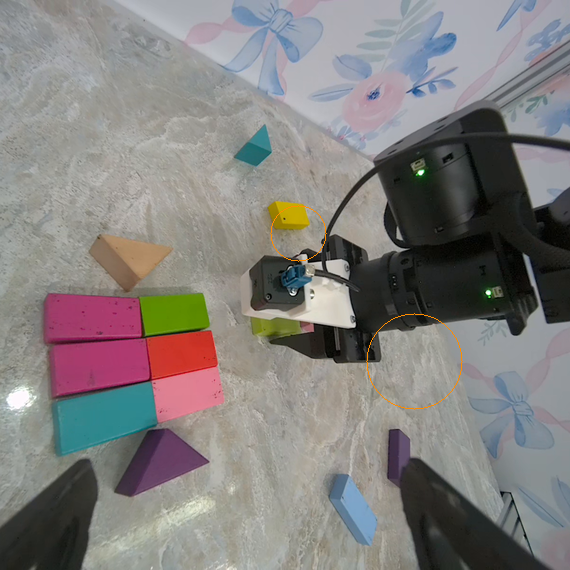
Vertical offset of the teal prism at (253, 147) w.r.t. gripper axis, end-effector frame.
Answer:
up by 0.057m
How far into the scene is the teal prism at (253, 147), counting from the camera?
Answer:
0.390m
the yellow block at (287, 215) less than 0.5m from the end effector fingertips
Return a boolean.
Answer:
true
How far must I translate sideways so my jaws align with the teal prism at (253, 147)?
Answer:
right by 0.004m
